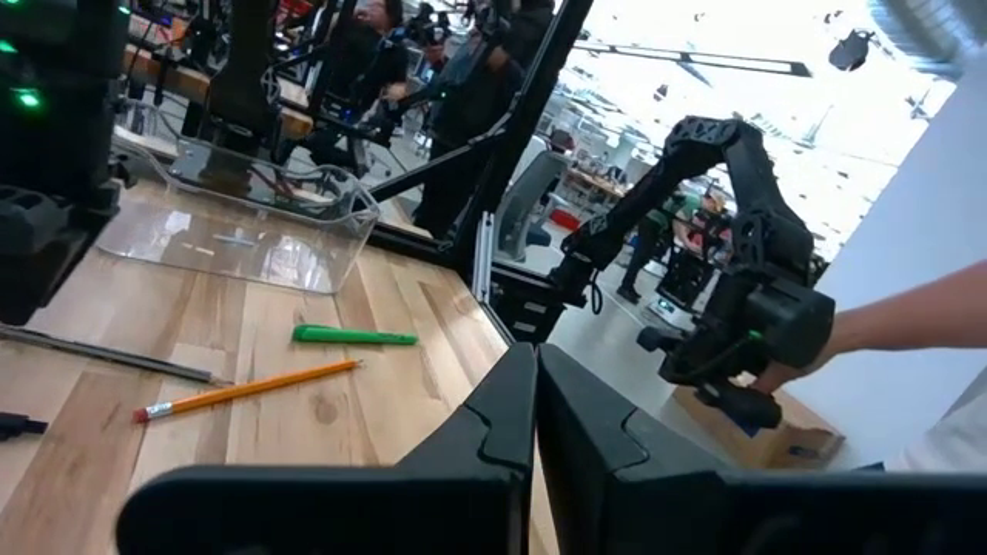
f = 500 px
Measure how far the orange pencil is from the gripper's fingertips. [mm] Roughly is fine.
304
